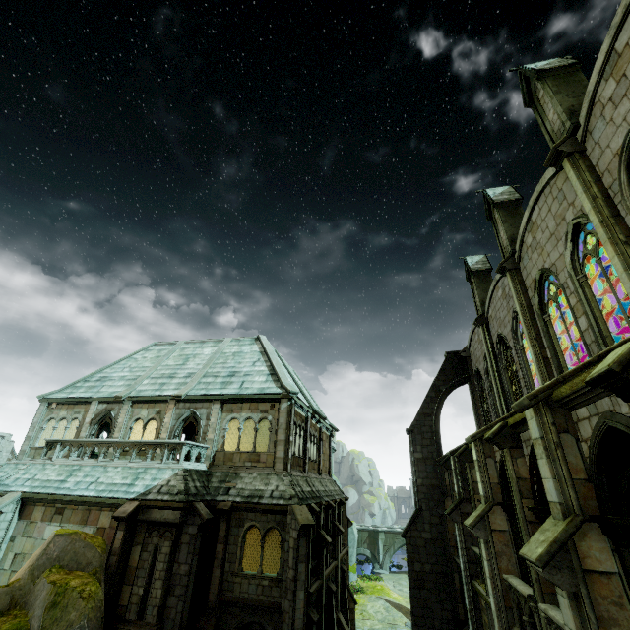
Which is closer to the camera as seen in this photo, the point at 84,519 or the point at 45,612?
the point at 45,612

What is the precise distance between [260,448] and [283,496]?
16196mm

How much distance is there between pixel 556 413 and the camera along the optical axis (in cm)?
643

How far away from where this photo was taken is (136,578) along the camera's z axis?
42.9 ft

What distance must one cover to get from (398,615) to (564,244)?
34.0 metres

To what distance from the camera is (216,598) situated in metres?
13.7

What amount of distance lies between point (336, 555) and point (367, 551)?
1172 inches

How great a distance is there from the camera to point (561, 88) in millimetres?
10570

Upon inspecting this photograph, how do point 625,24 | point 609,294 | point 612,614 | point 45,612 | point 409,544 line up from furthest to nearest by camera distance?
point 609,294, point 409,544, point 45,612, point 625,24, point 612,614

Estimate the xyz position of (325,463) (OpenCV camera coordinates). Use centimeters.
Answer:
(87, 1250, 2658)

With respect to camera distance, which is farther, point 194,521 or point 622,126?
point 194,521

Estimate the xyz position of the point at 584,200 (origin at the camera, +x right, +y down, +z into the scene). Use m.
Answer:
(7.74, -3.30, 9.05)

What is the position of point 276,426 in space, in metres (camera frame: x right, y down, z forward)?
(-2.22, 6.37, 17.95)

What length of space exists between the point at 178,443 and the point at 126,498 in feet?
9.93

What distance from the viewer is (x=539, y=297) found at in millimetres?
13227

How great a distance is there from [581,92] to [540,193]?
323cm

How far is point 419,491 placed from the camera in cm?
2127

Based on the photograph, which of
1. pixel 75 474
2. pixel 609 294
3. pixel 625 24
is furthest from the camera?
pixel 609 294

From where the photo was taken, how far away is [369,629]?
25750 millimetres

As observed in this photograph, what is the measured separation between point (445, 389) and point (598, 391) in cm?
1968

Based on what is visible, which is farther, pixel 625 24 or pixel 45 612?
pixel 45 612

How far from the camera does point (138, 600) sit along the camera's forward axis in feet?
41.6

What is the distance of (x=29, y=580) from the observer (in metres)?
11.2
